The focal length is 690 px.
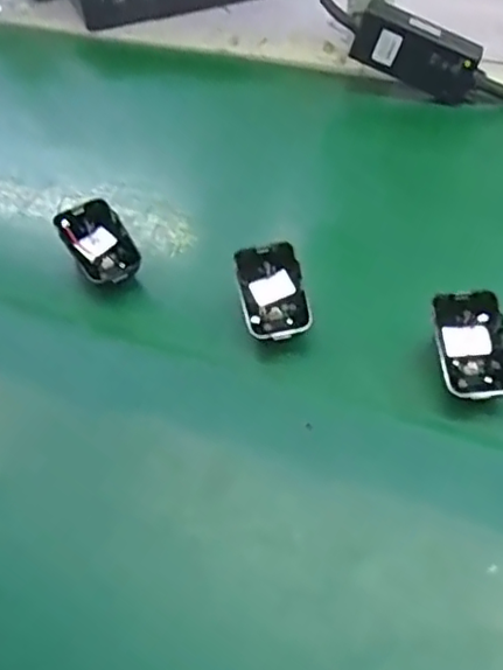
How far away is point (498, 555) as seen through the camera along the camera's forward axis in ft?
1.158

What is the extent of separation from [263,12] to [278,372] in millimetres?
549

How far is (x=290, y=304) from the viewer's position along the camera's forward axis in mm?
476

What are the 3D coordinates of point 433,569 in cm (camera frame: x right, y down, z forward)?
(9.3, 12.0, 35.1)

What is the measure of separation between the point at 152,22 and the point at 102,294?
450mm

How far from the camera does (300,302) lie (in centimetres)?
47.1

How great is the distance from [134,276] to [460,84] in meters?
0.367

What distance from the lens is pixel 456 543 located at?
0.358 meters

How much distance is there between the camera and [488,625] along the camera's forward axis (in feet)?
1.093

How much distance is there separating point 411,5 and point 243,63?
0.190 meters

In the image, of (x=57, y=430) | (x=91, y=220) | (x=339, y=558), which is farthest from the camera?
(x=91, y=220)

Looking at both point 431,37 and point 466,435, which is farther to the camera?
point 431,37

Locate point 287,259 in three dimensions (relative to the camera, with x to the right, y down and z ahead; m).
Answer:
(0.025, -0.052, 0.475)

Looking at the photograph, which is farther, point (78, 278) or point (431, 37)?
point (431, 37)

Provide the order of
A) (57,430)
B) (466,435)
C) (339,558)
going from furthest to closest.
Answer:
1. (57,430)
2. (466,435)
3. (339,558)

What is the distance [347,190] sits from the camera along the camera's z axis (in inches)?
30.56

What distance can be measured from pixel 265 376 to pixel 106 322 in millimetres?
130

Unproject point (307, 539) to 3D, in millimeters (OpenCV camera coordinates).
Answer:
(30, 110, 370)

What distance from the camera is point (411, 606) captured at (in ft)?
1.125

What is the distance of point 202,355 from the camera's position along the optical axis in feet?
1.550

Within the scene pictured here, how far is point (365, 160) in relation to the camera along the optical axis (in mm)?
757

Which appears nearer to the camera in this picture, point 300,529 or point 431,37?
point 300,529

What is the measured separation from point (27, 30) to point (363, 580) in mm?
808
